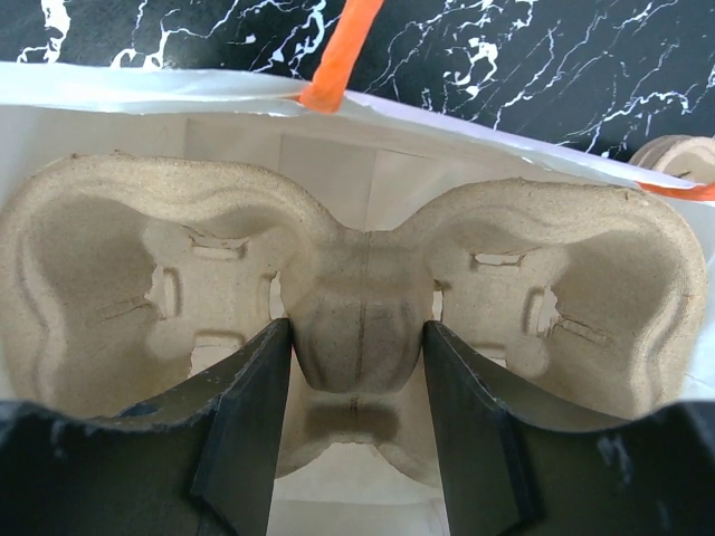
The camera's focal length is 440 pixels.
the point at (101,60) depth ... 290 mm
distance camera to the point at (476,403) ... 83 mm
est. distance the point at (379,300) to the point at (270,423) ... 44 mm
nearest to cam (the point at (175,218)|the point at (514,59)) ... the point at (175,218)
